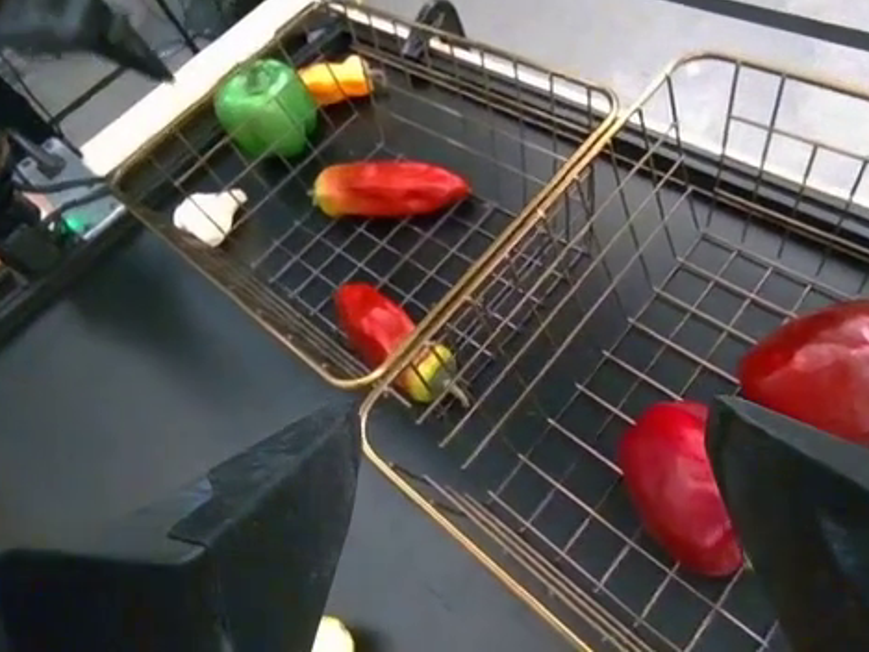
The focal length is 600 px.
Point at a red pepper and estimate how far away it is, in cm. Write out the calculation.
Pixel: (391, 189)
Endpoints: (314, 188), (469, 188)
Size in the image = 469 - 314 = 155 px
Actual size ~ 12.8 cm
Distance = focal length * actual size / size in the image = 600 * 12.8 / 155 = 49.5 cm
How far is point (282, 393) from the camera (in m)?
0.437
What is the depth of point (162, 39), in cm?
246.7
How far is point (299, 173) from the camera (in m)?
0.558
